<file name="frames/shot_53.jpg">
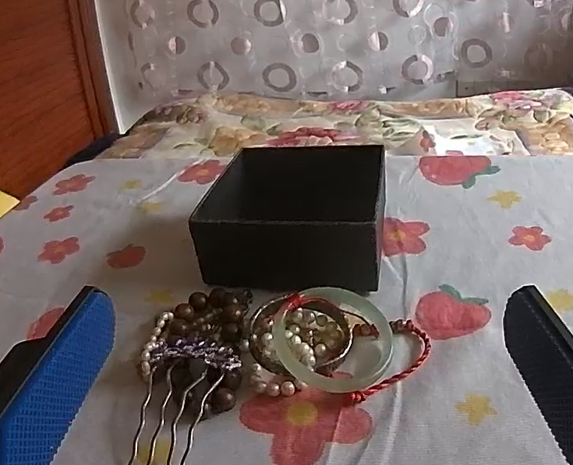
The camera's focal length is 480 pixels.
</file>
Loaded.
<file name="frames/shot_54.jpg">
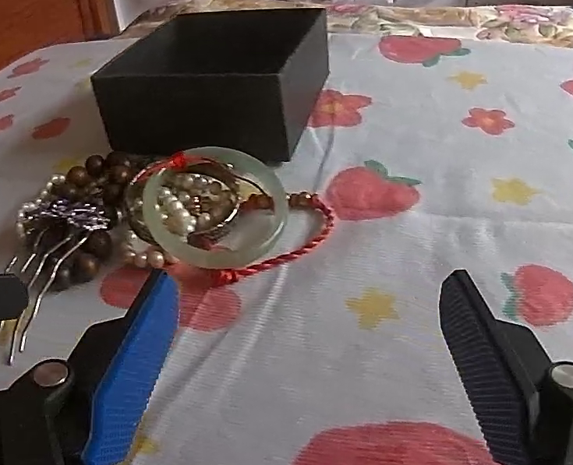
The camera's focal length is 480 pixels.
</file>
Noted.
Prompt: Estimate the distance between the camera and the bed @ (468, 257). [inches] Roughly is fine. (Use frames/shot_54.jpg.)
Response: about 8 inches

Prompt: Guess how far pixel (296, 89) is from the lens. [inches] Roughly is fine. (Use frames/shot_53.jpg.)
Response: about 86 inches

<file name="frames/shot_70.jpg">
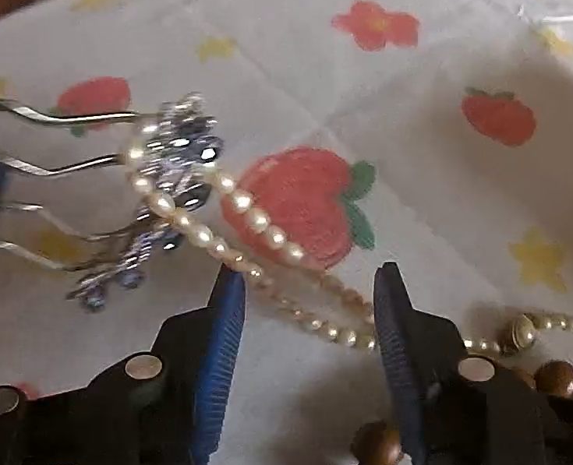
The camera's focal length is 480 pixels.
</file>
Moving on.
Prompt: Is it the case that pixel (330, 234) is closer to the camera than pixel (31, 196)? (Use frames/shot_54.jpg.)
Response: yep

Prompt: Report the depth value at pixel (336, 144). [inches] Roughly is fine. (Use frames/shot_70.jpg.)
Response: about 7 inches

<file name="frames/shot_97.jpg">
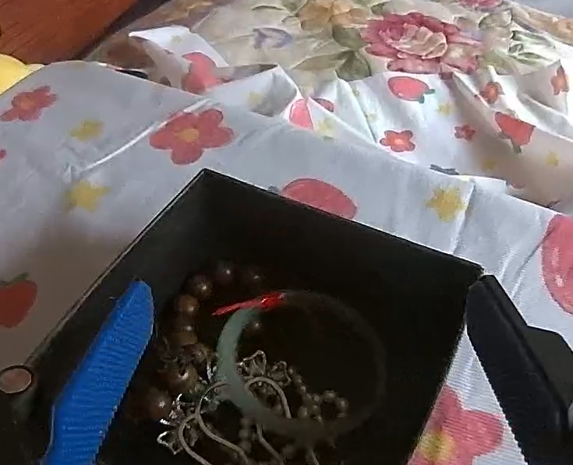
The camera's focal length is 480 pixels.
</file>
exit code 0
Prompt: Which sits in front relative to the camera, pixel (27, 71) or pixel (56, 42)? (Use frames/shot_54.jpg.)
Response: pixel (27, 71)

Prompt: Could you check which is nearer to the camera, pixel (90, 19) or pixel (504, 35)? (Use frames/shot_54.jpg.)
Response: pixel (504, 35)

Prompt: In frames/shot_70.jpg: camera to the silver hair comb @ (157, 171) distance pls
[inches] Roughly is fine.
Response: about 4 inches

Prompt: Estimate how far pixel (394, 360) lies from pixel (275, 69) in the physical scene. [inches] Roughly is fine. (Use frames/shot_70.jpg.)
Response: about 6 inches

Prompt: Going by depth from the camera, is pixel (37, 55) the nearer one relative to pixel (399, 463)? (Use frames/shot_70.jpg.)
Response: nope

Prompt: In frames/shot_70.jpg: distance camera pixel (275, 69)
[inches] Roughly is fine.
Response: about 8 inches

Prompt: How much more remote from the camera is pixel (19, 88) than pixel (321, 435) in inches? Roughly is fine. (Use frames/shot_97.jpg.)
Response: about 8 inches

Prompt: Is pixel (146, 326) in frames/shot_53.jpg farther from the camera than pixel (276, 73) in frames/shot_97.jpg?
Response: nope

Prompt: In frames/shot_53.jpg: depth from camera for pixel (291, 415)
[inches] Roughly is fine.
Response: about 10 inches

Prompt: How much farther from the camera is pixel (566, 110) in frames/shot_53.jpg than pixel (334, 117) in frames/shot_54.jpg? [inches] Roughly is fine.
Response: 33 inches

